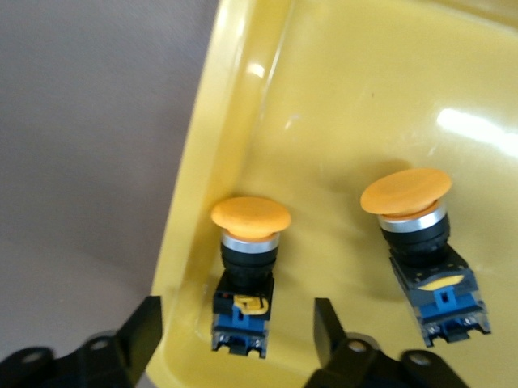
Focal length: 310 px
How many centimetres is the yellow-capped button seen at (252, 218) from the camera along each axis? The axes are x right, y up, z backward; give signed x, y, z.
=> -0.4, -1.1, -14.8
